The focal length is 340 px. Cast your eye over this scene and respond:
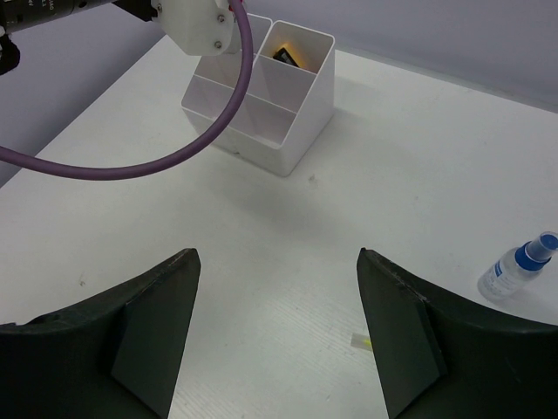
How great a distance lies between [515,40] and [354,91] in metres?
0.225

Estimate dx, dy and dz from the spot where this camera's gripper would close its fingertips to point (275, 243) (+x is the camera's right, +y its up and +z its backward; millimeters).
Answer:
(0, -25, -308)

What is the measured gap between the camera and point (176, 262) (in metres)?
0.122

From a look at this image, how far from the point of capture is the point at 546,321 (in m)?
0.356

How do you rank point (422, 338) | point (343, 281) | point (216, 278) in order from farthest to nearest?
point (216, 278), point (343, 281), point (422, 338)

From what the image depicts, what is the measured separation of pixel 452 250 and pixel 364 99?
0.276 m

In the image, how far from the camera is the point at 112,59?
0.701m

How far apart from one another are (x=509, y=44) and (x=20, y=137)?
818 mm

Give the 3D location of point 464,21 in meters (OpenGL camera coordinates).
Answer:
(0.268, 0.266, -0.484)

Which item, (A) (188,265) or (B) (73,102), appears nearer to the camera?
(A) (188,265)

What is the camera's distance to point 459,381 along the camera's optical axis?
0.063 meters

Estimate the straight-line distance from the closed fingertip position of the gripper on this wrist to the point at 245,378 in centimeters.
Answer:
29.1

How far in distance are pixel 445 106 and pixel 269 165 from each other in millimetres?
281

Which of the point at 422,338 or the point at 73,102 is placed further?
the point at 73,102

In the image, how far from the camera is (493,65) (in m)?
0.511

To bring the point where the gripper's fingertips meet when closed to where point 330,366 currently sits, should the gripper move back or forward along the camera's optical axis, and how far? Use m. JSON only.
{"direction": "forward", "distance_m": 0.225}

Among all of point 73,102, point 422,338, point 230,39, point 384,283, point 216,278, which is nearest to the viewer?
point 422,338

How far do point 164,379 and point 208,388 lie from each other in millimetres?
318

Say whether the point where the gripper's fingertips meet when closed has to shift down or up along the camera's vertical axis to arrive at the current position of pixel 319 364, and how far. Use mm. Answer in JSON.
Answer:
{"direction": "down", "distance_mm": 151}

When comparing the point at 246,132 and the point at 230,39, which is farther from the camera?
the point at 246,132

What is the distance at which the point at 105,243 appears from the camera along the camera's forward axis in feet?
1.657

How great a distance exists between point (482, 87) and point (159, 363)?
600 mm

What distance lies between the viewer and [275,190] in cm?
49.7

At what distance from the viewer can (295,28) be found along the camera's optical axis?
1.506 ft

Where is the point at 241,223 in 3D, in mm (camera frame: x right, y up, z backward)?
(-47, -22, -480)

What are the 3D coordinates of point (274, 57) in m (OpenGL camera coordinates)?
(-0.002, 0.211, -0.478)

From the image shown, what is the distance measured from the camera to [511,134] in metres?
0.470
